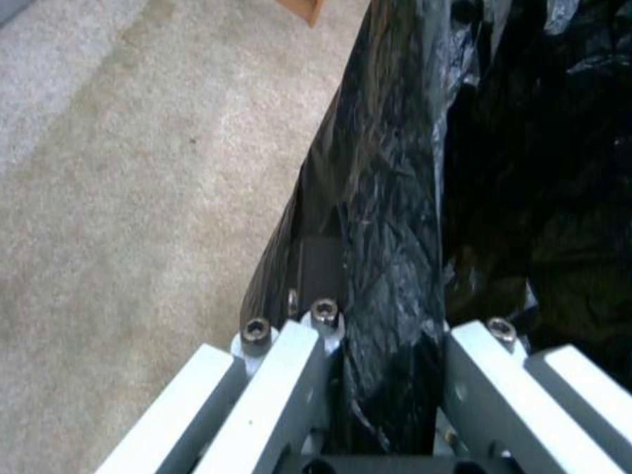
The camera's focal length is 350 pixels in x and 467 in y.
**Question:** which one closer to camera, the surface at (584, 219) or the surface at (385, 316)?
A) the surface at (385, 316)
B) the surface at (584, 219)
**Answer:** A

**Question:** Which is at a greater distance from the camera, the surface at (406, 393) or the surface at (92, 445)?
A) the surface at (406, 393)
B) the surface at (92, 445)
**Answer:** B

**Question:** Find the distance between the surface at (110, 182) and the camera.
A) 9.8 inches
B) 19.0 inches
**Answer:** B

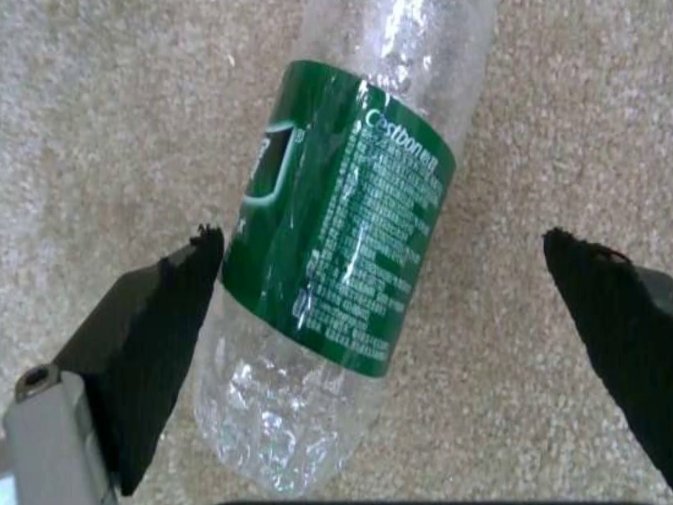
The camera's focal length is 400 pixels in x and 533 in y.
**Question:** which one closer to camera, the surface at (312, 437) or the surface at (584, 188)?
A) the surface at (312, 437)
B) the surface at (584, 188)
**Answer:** A

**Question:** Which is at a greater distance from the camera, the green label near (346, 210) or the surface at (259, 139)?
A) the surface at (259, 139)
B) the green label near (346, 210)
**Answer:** A

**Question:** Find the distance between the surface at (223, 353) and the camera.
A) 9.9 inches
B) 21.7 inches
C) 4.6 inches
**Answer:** C

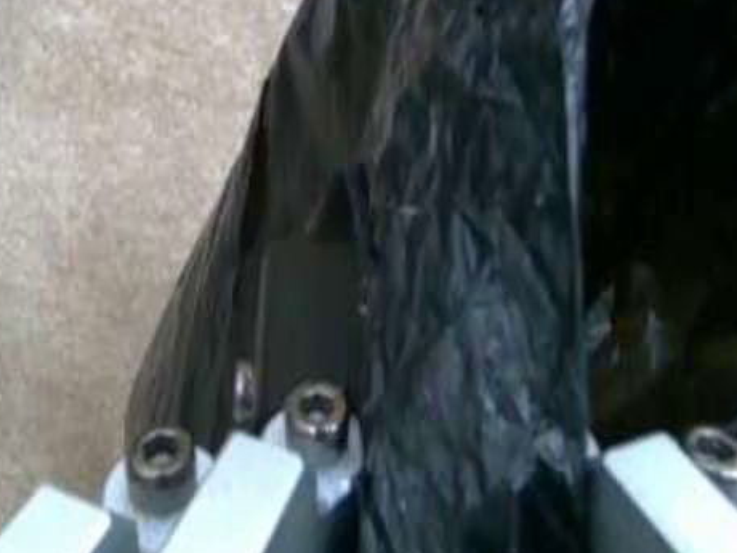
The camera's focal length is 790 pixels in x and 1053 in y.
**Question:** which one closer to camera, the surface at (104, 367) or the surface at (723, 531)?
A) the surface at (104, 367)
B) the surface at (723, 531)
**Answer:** B

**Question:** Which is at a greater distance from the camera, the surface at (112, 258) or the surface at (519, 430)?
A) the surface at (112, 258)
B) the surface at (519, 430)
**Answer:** A

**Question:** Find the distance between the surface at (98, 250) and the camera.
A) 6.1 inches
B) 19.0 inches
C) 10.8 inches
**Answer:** B

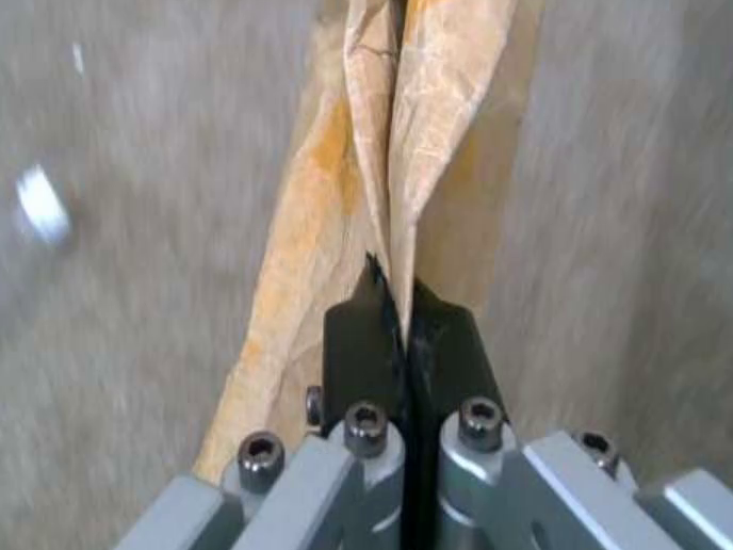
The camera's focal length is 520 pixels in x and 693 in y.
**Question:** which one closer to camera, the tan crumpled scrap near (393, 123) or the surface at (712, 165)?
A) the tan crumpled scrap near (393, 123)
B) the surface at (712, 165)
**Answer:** A

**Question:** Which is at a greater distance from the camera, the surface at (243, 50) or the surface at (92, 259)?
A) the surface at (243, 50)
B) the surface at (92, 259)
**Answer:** A

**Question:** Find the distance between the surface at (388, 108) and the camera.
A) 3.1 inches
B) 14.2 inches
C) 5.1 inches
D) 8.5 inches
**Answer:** C

